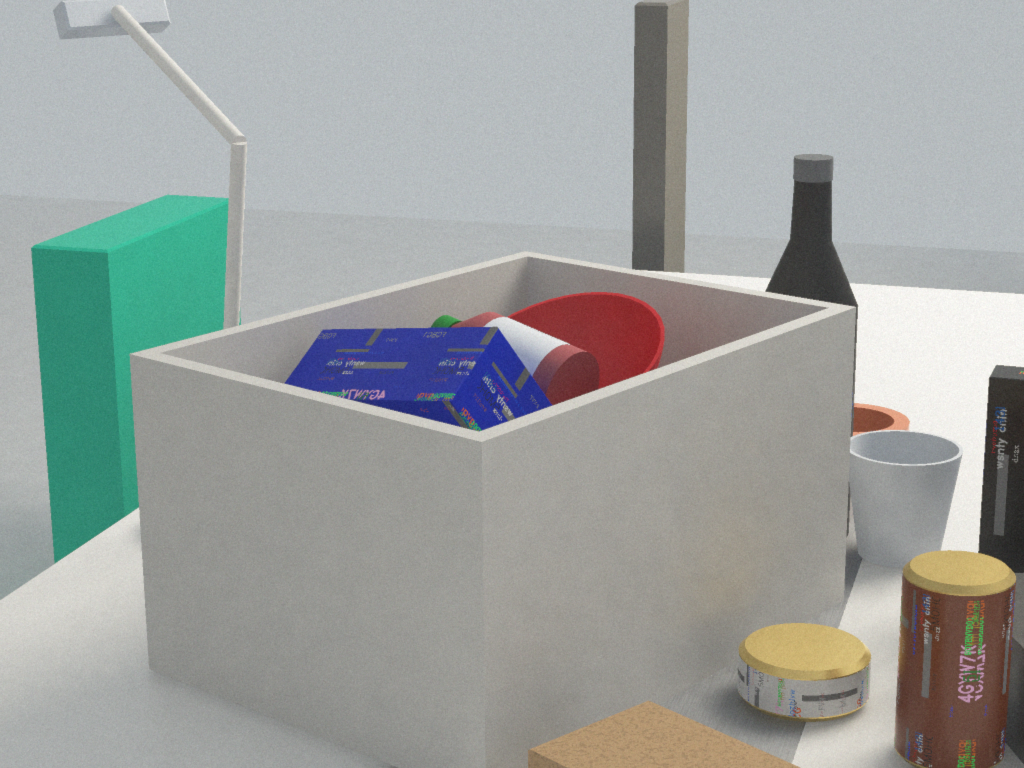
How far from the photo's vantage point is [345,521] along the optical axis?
1189 mm

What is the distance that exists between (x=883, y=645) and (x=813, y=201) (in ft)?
1.134

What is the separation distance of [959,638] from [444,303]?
1.645 ft

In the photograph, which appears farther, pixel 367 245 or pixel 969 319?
pixel 367 245

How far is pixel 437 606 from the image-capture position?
1.154 m

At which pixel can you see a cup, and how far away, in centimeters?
(901, 493), 149.3 centimeters

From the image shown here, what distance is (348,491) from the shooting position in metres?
1.182

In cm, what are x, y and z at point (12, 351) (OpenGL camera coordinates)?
(-119.3, 7.8, -477.1)

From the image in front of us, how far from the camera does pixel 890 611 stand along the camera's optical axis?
1.440m

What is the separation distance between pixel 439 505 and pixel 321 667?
16.3 centimetres

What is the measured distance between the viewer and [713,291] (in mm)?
1456

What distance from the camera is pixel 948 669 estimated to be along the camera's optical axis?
117.2 centimetres

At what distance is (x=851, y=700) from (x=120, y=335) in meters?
1.882

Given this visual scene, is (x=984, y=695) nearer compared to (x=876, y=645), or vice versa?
(x=984, y=695)

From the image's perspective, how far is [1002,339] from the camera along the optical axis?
2.179m

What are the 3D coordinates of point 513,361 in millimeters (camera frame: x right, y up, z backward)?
(1, 14, -1275)

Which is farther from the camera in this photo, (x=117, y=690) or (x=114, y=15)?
(x=114, y=15)

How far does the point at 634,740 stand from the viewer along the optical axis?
113.2cm
